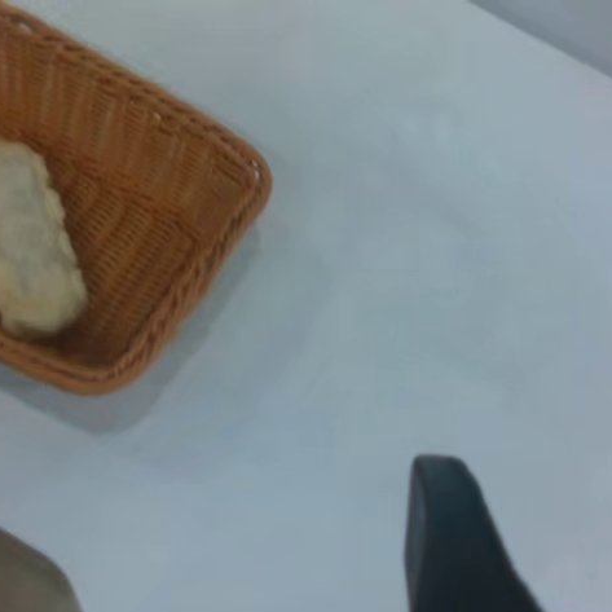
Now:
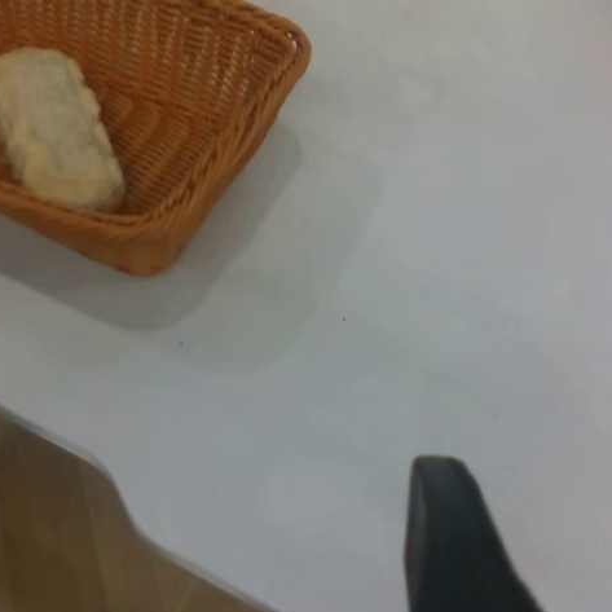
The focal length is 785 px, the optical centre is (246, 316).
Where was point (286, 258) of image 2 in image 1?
[238, 362]
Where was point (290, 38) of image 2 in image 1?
[254, 167]
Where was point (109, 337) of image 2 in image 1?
[69, 441]
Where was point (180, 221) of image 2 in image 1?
[139, 375]
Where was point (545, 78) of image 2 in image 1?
[498, 170]
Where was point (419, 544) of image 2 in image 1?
on the gripper
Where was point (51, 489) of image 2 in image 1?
hidden
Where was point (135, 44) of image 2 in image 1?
[102, 134]
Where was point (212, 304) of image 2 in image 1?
[167, 409]
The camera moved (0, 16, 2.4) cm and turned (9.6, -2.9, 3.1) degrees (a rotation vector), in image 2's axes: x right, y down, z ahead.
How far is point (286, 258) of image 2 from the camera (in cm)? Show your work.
Same point in image 1: (238, 362)
Lens distortion: small
Corrected for the turn = (238, 362) rotated by (-9.6, 2.9, -3.1) degrees = (284, 496)
Shift in y = 496 - 258 = 238 px
Pixels from centre = 496 - 316 = 180 px
Depth = (focal length × move down - pixels from centre × move ahead) / shift = (785 × 16 - 180 × 2.4) / 238 = (12560 - 432) / 238 = 12128 / 238 = 51.0 cm
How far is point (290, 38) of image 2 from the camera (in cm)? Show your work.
Same point in image 1: (254, 167)
Lens distortion: small
Corrected for the turn = (254, 167) rotated by (-9.6, 2.9, -3.1) degrees = (289, 299)
Shift in y = 299 - 38 = 261 px
Pixels from centre = 299 - 316 = -17 px
Depth = (focal length × move down - pixels from centre × move ahead) / shift = (785 × 16 - (-17) × 2.4) / 261 = (12560 - (-40.8)) / 261 = 12600.8 / 261 = 48.3 cm
